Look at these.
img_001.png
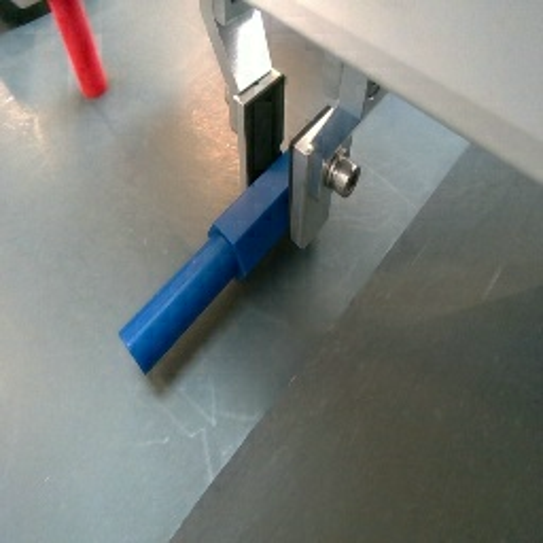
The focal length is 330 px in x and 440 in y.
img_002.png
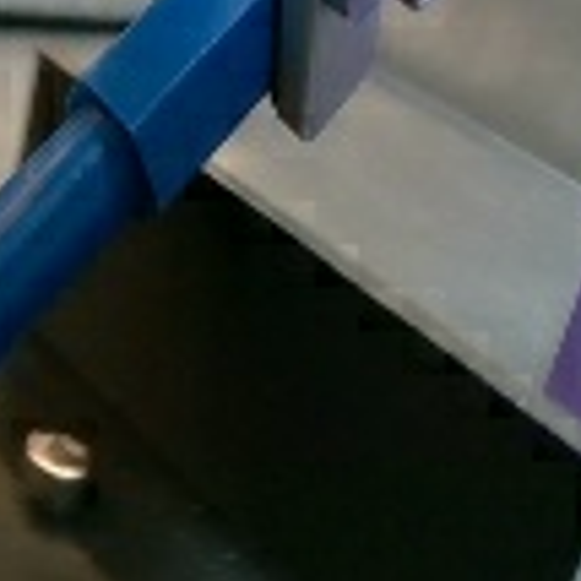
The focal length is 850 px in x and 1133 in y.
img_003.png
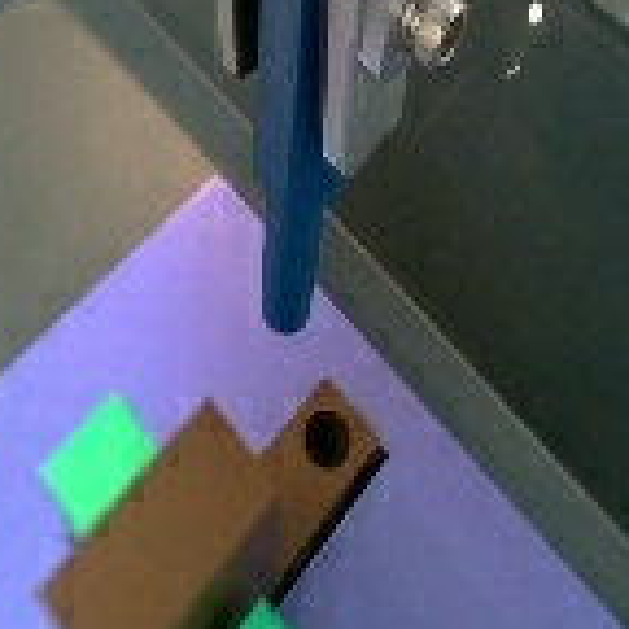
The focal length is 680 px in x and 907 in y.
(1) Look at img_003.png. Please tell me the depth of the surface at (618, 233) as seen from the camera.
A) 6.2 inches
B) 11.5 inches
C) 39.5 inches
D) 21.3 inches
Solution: B) 11.5 inches
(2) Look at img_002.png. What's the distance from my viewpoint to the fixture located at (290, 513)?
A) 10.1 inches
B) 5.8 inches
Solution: B) 5.8 inches
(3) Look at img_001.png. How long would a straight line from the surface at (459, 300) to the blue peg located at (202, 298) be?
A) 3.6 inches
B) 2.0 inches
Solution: A) 3.6 inches
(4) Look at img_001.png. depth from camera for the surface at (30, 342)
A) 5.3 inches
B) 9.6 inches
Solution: A) 5.3 inches
